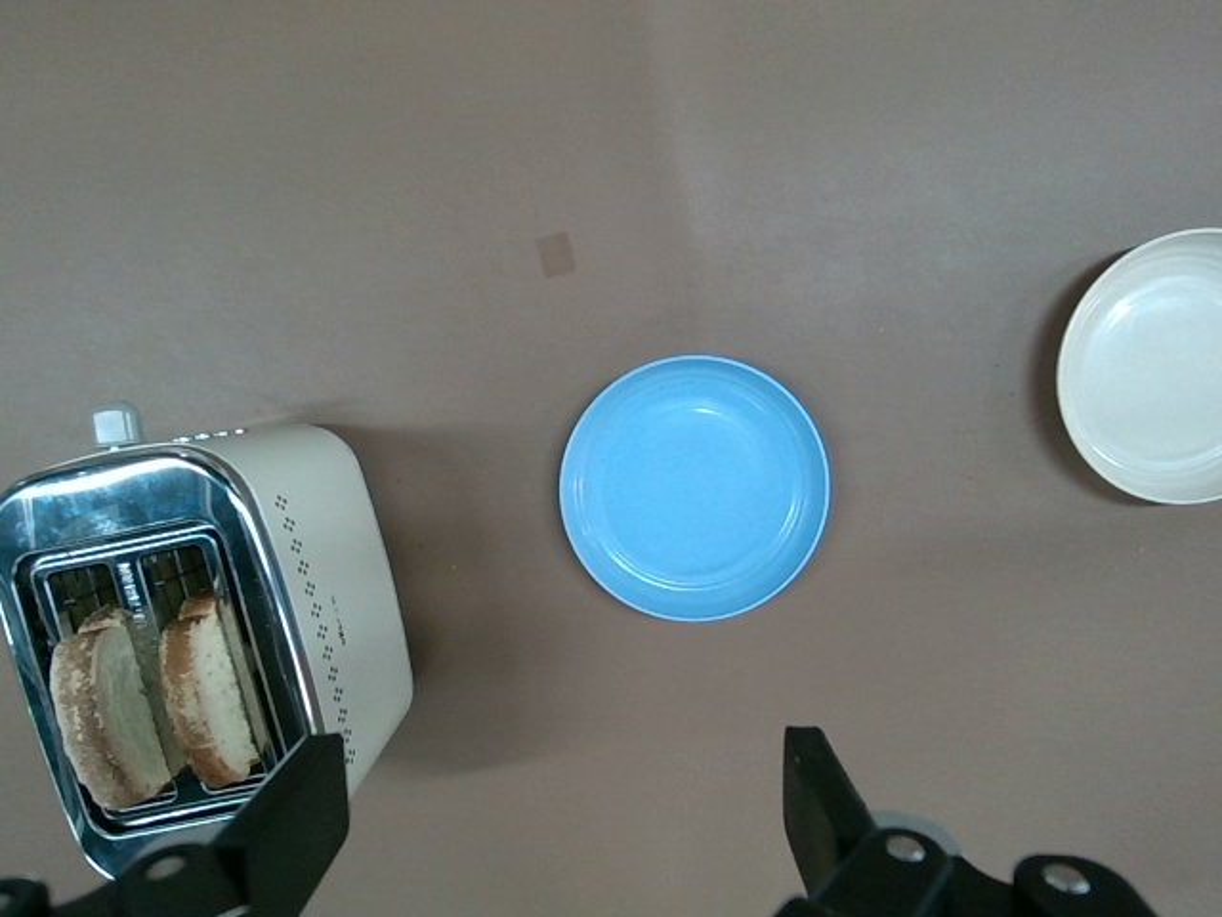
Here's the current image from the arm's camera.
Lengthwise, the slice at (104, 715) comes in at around 9.4 centimetres.
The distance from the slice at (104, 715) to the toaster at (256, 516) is 11.8 centimetres.
